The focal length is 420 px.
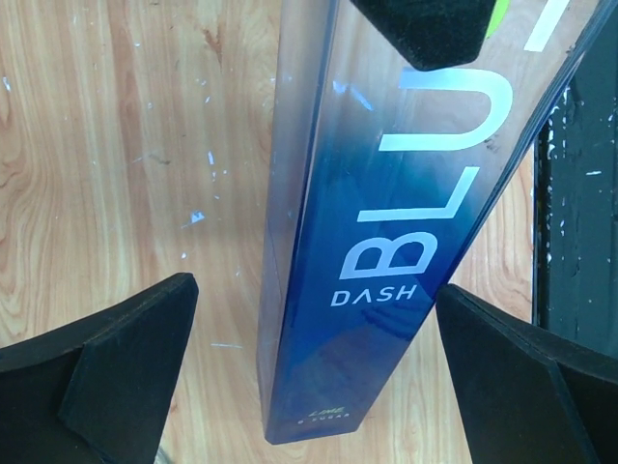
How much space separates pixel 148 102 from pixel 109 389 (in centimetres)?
23.6

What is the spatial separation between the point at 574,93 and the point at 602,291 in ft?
0.424

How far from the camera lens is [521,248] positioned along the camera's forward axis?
27.1 centimetres

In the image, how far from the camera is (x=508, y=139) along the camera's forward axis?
9.8 centimetres

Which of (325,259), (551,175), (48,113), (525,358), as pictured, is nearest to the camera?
(525,358)

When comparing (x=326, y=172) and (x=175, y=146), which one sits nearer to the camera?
(x=326, y=172)

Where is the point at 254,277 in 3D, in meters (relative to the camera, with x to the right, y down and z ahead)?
(-0.038, 0.032, 0.291)

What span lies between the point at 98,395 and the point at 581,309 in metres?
0.292

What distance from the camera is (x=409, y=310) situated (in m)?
0.146

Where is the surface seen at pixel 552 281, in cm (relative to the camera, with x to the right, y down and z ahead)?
(16.2, 3.3, 27.2)

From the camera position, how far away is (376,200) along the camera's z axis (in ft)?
0.345

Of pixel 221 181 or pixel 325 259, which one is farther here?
pixel 221 181

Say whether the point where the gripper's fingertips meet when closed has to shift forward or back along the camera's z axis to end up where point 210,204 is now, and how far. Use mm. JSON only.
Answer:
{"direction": "forward", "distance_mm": 138}

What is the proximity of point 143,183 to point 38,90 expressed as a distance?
0.096 meters

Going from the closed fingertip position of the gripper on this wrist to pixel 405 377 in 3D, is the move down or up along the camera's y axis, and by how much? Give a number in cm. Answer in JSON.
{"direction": "down", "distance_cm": 8.2}

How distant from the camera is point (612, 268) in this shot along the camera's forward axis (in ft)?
0.870

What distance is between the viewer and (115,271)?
11.81 inches

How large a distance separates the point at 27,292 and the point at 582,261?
0.390 m

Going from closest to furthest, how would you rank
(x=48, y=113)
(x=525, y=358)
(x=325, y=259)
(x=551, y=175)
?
(x=525, y=358) < (x=325, y=259) < (x=551, y=175) < (x=48, y=113)

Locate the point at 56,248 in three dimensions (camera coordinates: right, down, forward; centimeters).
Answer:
(-18.2, 1.2, 30.2)

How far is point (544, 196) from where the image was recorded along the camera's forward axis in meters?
0.266

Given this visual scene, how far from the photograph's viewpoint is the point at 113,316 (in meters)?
0.103

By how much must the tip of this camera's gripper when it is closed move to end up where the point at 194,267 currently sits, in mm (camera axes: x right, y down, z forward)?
(-82, 5, 145)

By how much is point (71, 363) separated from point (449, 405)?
0.899 feet

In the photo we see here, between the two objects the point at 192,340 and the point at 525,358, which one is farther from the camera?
the point at 192,340

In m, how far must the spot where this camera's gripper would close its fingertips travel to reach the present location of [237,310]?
0.159

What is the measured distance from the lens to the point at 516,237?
27.0 centimetres
